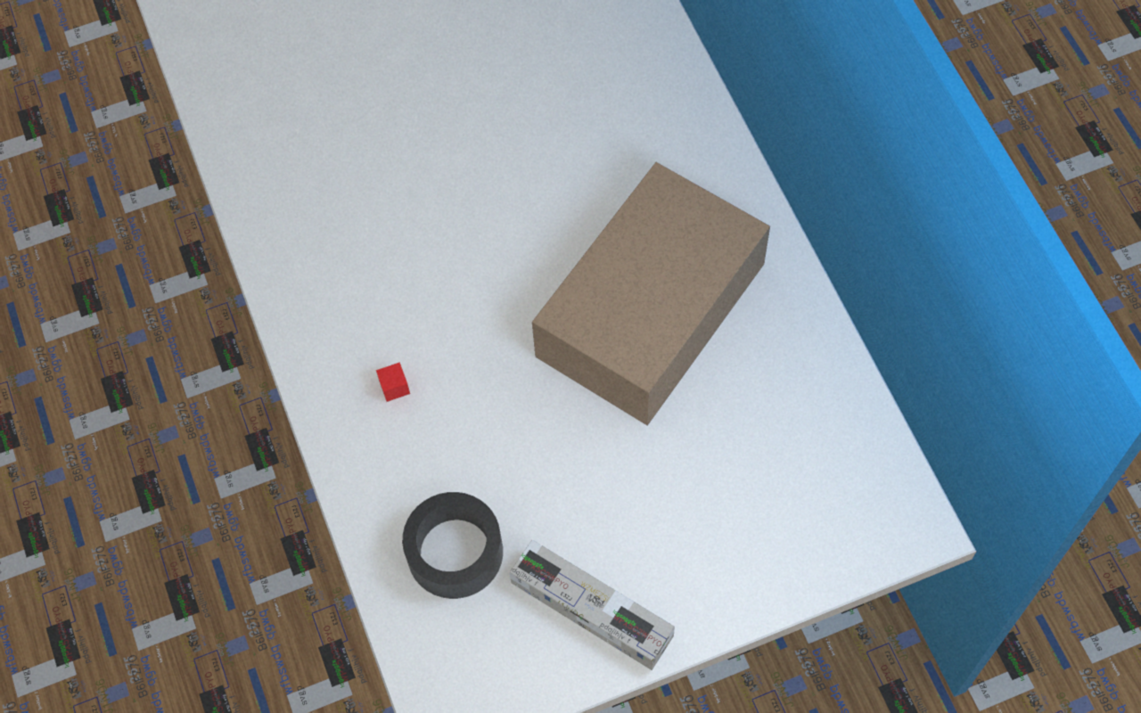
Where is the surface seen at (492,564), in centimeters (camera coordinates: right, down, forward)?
(-8.4, 22.4, 183.0)

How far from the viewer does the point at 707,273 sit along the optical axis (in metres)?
1.92

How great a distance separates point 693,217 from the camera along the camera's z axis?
195.3 centimetres

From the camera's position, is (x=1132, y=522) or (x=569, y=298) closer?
(x=569, y=298)

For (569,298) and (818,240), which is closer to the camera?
(569,298)

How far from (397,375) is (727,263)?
397 millimetres

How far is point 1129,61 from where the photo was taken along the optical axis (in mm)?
3076

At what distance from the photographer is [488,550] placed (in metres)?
1.83

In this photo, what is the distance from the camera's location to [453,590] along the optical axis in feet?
6.01

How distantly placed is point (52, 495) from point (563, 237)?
1.15 metres

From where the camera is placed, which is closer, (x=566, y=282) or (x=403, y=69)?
(x=566, y=282)

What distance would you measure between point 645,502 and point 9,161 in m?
1.66

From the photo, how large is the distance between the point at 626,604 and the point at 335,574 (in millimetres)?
983

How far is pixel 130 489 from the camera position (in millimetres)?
2762

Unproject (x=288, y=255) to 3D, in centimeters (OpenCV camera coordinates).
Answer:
(-34.0, -12.2, 205.1)

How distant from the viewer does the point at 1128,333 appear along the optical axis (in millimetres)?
2839

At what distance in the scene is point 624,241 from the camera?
76.43 inches

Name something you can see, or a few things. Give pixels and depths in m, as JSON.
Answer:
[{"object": "box", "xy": [650, 292], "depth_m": 1.912}]
